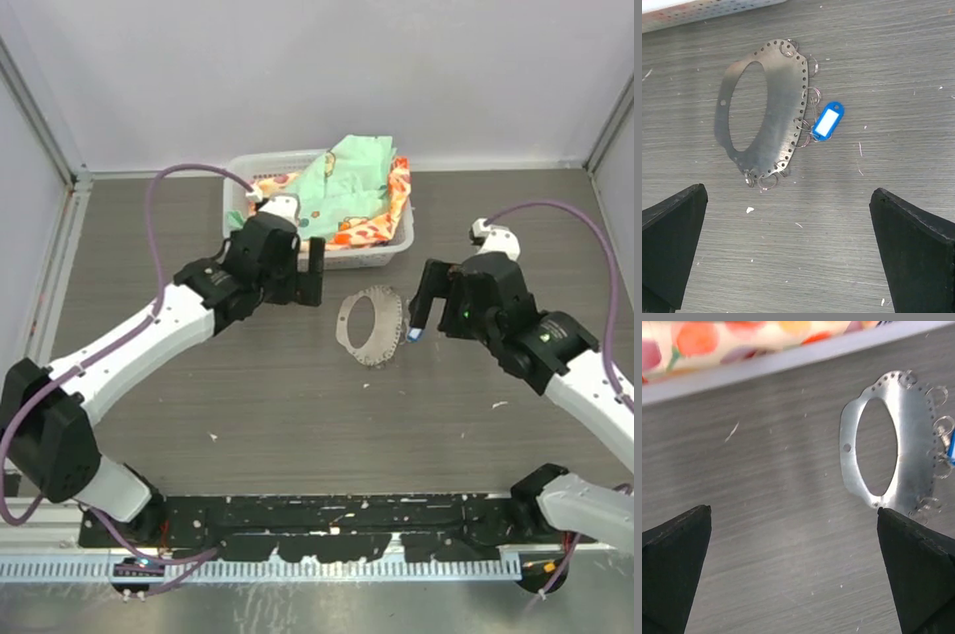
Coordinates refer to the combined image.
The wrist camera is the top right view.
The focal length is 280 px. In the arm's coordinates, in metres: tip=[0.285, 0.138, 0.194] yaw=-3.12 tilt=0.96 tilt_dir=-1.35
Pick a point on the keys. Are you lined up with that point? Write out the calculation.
Keys: pixel (828, 121)
Where the gripper would land if lowered straight down: (833, 185)
Gap right in the image ≈ -0.004 m
Gap up in the image ≈ 0.072 m
Image right, in the arm's axes = (cos(yaw), sin(yaw)) = (cos(-3.12), sin(-3.12)) = (-1.000, -0.022)
Image up, in the arm's axes = (-sin(yaw), cos(yaw)) = (0.022, -1.000)
Move = gap right × image right + gap up × image up = -0.004 × (-1.000, -0.022) + 0.072 × (0.022, -1.000) = (0.006, -0.072) m
Goal = tip + move = (0.285, 0.138) + (0.006, -0.072) = (0.291, 0.066) m
Distance to move = √(0.006² + (-0.072)²) = 0.072 m
Lined up (within 0.02 m)? 0.072 ≥ 0.02, so no
